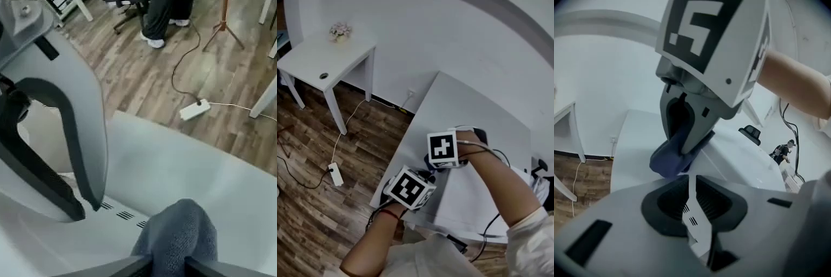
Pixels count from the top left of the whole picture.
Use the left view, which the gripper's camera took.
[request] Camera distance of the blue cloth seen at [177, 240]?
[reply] 8.6 centimeters.
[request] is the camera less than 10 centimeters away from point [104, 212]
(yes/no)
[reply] No.
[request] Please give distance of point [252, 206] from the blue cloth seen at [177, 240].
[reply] 24.5 centimeters.
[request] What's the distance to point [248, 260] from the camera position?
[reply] 17.8 centimeters.
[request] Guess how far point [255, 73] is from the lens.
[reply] 105.9 centimeters.
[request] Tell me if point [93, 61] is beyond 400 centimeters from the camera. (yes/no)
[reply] No.
